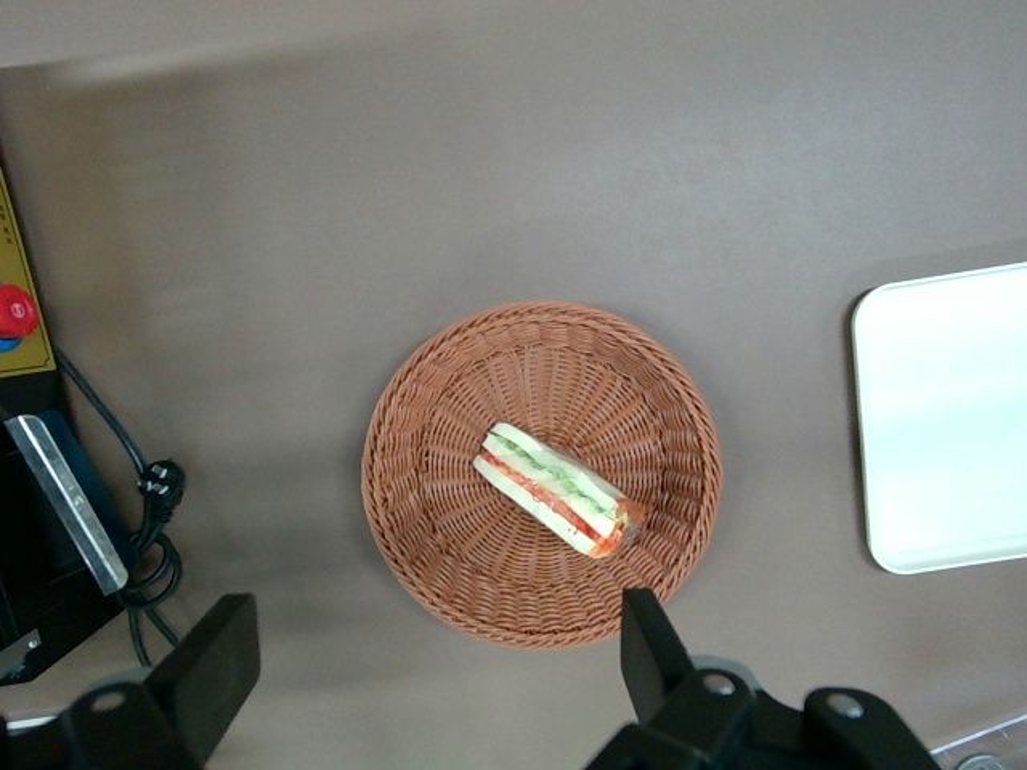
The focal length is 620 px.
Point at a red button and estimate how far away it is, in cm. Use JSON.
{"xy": [13, 313], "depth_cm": 49.4}
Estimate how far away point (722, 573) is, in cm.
58.0
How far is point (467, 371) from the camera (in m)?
0.540
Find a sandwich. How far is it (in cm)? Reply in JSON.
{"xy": [557, 490], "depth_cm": 46.8}
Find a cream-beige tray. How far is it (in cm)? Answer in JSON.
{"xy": [947, 417], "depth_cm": 55.3}
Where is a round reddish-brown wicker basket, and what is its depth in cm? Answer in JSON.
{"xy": [442, 514], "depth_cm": 55.9}
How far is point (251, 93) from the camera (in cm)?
52.3
